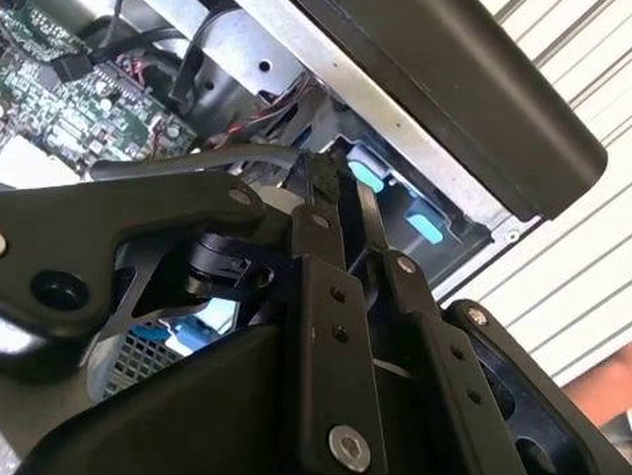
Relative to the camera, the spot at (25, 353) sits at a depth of 63 millimeters.
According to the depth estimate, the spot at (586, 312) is 427 millimeters from the camera.
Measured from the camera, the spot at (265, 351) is 82 millimeters away.
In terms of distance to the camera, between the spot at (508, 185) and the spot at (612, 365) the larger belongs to the spot at (612, 365).
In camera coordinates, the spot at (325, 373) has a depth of 73 millimeters.
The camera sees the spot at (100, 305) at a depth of 68 millimeters.
